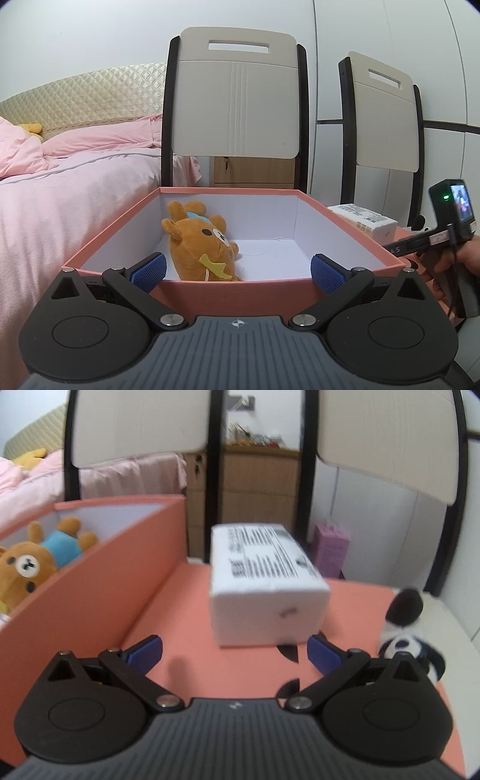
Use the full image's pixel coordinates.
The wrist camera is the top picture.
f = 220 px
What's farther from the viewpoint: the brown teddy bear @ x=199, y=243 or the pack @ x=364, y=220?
the pack
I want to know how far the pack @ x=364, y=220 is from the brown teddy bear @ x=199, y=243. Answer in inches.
~11.3 inches
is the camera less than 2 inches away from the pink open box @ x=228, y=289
no
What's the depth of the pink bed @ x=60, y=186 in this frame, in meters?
~0.224 meters
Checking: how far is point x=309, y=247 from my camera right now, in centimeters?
~40.6 centimeters
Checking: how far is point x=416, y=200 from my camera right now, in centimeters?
~57.5 centimeters
